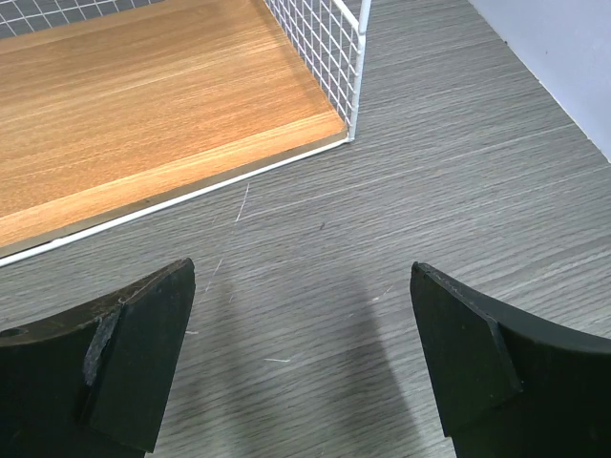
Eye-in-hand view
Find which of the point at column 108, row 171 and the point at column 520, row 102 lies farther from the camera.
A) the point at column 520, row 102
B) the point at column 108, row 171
A
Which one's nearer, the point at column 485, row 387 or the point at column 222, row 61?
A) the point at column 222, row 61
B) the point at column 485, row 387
B
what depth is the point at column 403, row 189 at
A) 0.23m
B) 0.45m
A
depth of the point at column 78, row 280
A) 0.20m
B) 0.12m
A
